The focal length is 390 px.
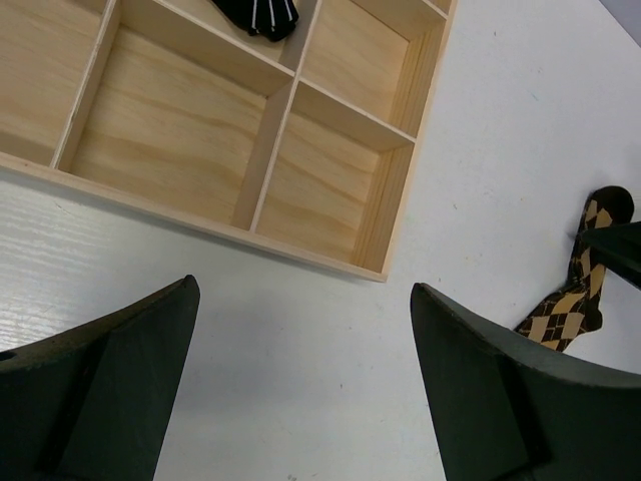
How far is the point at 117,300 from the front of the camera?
255 mm

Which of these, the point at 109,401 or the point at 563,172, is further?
the point at 563,172

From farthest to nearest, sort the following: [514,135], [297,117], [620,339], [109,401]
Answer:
[620,339]
[514,135]
[297,117]
[109,401]

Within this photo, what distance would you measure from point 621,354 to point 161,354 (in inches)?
26.87

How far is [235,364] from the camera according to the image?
0.30 metres

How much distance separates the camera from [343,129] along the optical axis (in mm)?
317

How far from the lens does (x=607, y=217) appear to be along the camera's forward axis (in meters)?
0.51

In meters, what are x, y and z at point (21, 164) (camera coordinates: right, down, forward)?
(-0.144, -0.038, 0.188)

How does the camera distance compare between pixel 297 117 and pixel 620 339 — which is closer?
pixel 297 117

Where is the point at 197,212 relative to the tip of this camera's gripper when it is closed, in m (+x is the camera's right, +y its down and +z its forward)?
(-0.079, -0.039, 0.126)

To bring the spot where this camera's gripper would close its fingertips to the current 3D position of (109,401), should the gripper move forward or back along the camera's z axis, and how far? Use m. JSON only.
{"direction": "back", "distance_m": 0.062}

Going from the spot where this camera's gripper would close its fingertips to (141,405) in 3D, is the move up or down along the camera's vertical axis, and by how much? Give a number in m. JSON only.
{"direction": "down", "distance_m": 0.026}

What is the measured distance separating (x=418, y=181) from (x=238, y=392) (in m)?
0.24

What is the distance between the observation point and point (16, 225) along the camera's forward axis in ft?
0.75

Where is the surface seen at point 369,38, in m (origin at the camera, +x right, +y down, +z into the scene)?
(0.043, -0.176, 0.335)

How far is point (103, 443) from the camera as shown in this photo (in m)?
0.09

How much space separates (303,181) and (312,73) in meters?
0.09

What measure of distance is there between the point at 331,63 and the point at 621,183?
0.48 meters

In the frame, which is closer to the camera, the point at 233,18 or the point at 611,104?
the point at 233,18

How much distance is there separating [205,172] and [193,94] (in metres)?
0.05

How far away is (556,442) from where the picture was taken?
61 millimetres

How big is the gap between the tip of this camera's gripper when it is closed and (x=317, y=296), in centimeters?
17.9

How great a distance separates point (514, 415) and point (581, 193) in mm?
537

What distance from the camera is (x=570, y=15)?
0.48 meters

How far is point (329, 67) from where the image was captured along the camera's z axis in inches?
12.50

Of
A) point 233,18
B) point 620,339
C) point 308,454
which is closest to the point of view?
point 233,18

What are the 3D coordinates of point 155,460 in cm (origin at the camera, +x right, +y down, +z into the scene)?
(-4.8, 6.4, 11.4)
